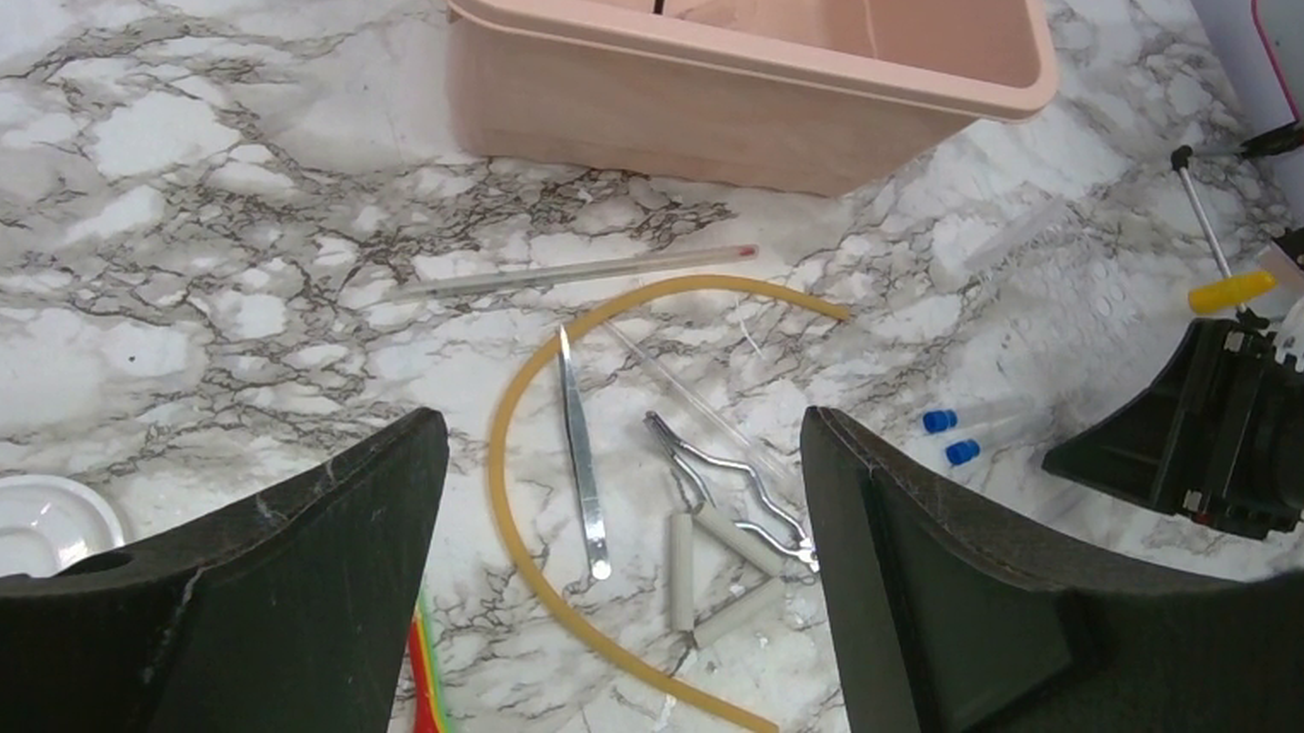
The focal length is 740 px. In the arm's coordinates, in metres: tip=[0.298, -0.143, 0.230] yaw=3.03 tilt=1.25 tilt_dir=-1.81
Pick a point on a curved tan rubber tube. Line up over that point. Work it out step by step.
Curved tan rubber tube: pixel (708, 281)
Where the gripper would land: (481, 526)
Offset right in the picture ~ 0.113 m
Offset up in the picture ~ 0.135 m
Picture right, in the arm's axes = (cos(yaw), sin(yaw)) = (cos(3.03), sin(3.03)) = (-0.994, 0.111)
Picture up, in the arm's axes = (-sin(yaw), cos(yaw)) = (-0.111, -0.994)
Move = offset right * picture right + offset up * picture up = 0.113 * (-0.994, 0.111) + 0.135 * (-0.111, -0.994) = (-0.127, -0.122) m
Goal = tip + move = (0.298, -0.143) + (-0.127, -0.122) = (0.171, -0.265) m
Distance to move = sqrt((-0.127)**2 + (-0.122)**2) = 0.176 m
Lined up to begin with (within 0.02 m)? 0.176 >= 0.02, so no
